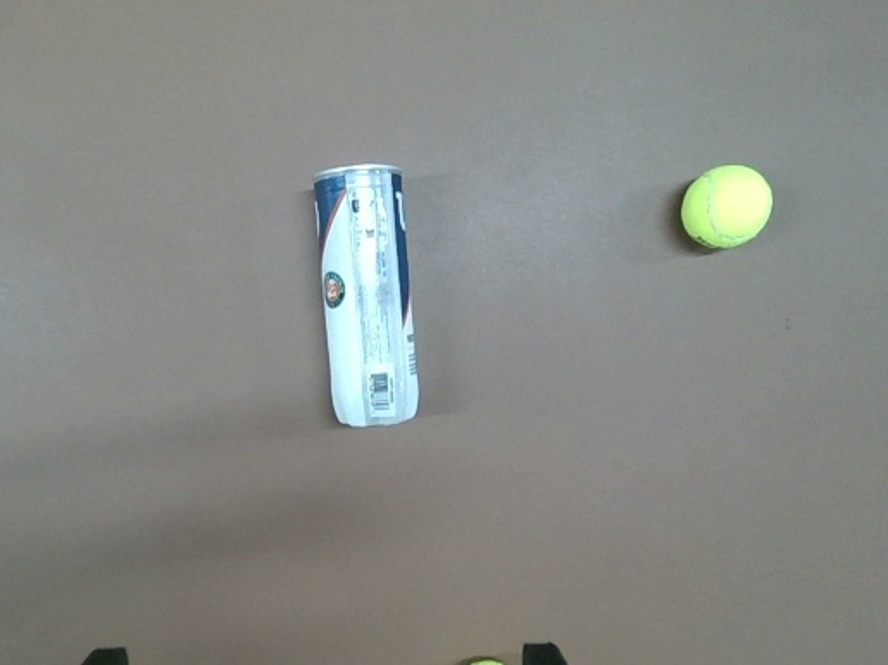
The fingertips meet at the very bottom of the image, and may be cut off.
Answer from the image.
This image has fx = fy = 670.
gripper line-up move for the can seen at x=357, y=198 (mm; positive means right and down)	(+4, -185)
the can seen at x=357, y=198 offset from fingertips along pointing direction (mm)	385
